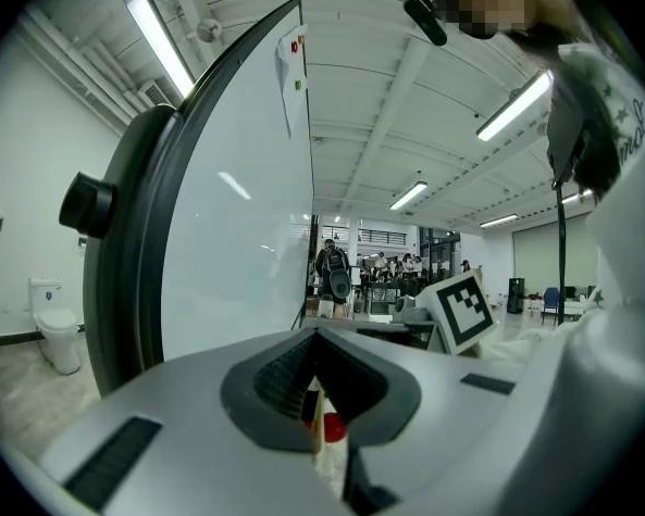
Tell which is farther away: point (446, 139) or point (428, 309). Reply in plain English.
Of the two, point (446, 139) and point (428, 309), the farther is point (446, 139).
Tell me how far into the scene point (351, 161) sits, measured from the camera. Give it in m. Reply in plain English.
The estimated depth of point (351, 161) from the camera is 2.61 m.
Point (438, 267) or point (243, 114), farther from camera? Reply in plain English.
Between point (438, 267) and point (243, 114), the object deeper in the scene is point (438, 267).
Camera distance of point (218, 145) (m)? Reply in plain English.
The distance from the camera to point (218, 145) is 0.10 m.
